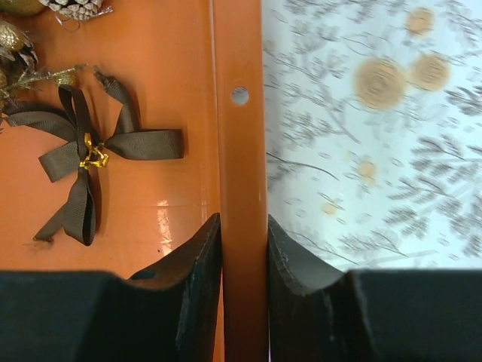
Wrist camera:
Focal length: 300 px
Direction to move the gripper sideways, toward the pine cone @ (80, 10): left.
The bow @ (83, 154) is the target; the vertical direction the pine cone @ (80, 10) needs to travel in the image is down.
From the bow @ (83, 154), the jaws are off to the right as seen in the photo.
